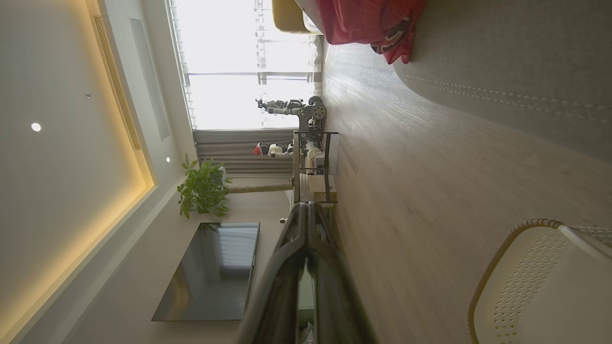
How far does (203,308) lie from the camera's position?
7.069 feet

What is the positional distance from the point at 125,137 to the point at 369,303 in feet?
11.726

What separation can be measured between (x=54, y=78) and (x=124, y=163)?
48.42 inches

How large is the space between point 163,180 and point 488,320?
4.347 metres

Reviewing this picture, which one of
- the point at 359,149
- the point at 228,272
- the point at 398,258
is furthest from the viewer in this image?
the point at 228,272

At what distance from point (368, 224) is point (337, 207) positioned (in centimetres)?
105.2

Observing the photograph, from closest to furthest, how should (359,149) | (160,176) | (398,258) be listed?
(398,258) → (359,149) → (160,176)

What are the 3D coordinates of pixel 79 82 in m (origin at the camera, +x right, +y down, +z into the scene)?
(-2.479, -0.989, 2.531)

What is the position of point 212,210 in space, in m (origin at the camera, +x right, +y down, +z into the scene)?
(-1.405, 0.589, 3.619)

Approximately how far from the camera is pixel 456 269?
2.383 feet

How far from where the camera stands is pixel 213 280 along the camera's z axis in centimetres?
239.9

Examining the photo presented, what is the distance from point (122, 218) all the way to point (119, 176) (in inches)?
24.03

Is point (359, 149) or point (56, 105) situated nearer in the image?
point (359, 149)

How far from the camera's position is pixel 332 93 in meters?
2.797

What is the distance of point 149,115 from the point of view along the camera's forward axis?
3.572 m

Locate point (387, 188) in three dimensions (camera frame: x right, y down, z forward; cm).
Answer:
(43.8, 9.1, 125.9)

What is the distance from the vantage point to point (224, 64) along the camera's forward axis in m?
3.718

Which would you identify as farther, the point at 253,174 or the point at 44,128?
the point at 253,174

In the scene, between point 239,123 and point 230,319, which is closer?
point 230,319

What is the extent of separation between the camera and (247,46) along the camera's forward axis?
11.729ft

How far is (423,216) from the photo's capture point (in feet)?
2.993

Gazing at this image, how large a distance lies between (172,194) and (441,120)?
4.179 metres

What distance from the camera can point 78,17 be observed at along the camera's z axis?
8.176ft
